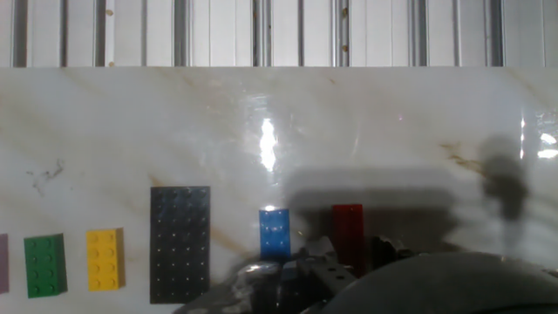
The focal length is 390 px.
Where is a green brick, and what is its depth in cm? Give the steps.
Position in the image: (44, 265)
Edges: (43, 236), (48, 296)
Apparent size = sqrt((48 - 43)**2 + (296 - 236)**2) = 60 px
Actual size ~ 3.1 cm
Depth = focal length * actual size / apparent size = 390 * 3.1 / 60 = 20.1 cm
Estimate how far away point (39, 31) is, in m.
0.23
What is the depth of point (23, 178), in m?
0.22
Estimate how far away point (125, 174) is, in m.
0.22
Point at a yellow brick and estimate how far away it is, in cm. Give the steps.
Position in the image: (104, 259)
Edges: (104, 229), (107, 289)
Apparent size = sqrt((107 - 104)**2 + (289 - 229)**2) = 60 px
Actual size ~ 3.2 cm
Depth = focal length * actual size / apparent size = 390 * 3.2 / 60 = 20.8 cm
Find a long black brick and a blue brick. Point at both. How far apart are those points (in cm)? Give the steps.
Long black brick: pixel (180, 243), depth ~ 21.8 cm
Blue brick: pixel (275, 234), depth ~ 21.7 cm
Offset in the image plane ~ 5.3 cm
Depth offset = 21.8 - 21.7 = 0.1 cm
Total distance = sqrt(offset in the image plane**2 + depth offset**2) = sqrt(5.3**2 + 0.1**2) = 5.3 cm
